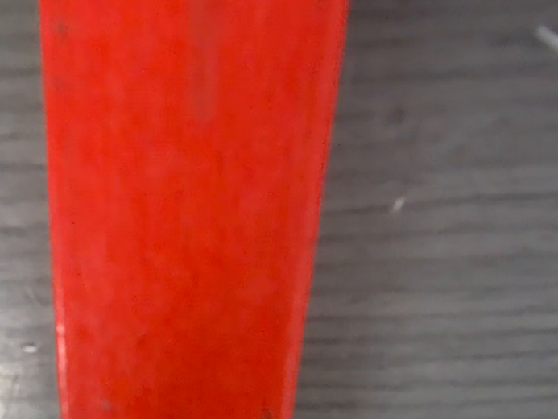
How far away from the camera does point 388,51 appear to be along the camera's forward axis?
0.07 m

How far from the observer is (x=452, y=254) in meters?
0.07

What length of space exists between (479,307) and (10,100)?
0.211 feet

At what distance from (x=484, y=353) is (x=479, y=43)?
0.124 ft

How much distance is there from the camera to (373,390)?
7.9 centimetres

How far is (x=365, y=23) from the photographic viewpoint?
0.07 meters

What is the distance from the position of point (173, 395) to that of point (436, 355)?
3.8 cm

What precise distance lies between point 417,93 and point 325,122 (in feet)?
0.04

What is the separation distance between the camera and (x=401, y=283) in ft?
0.24

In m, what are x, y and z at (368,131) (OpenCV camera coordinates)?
(0.010, -0.008, 0.069)

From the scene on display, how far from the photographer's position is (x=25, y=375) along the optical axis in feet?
0.23

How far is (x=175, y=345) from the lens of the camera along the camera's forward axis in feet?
0.20

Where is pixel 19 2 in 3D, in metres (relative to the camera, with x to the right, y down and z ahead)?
(-0.029, -0.021, 0.059)

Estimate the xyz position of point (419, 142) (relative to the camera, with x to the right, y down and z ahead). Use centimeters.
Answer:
(1.6, -0.7, 7.0)

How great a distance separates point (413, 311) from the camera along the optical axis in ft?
0.25

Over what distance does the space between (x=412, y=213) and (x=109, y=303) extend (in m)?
0.04

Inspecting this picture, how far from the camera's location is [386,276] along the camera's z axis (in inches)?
2.92
